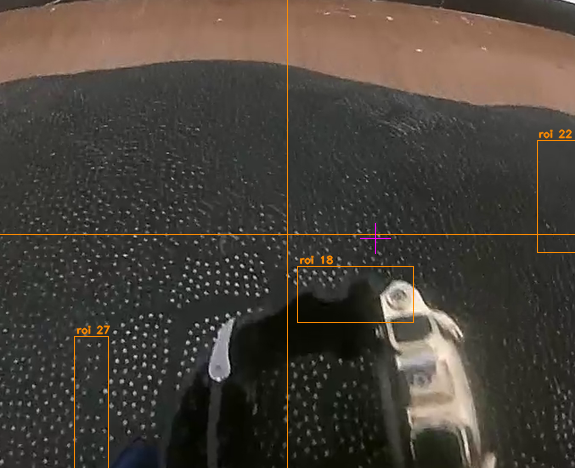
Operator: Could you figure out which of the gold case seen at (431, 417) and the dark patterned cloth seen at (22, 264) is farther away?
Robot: the dark patterned cloth
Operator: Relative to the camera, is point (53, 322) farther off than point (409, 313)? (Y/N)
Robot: Y
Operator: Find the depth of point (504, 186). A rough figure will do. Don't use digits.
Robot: eighteen centimetres
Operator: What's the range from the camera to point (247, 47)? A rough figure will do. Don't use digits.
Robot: one hundred nine centimetres
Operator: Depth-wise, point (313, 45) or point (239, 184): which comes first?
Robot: point (239, 184)
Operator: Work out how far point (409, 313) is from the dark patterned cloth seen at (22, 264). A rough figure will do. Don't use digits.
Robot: twelve centimetres
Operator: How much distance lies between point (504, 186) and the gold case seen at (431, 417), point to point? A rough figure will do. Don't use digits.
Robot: thirteen centimetres
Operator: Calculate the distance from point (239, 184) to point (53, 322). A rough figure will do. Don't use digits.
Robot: seven centimetres
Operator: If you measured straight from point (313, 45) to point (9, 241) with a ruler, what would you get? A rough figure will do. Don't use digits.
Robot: one hundred six centimetres
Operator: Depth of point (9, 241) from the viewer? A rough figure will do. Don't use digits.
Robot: fifteen centimetres
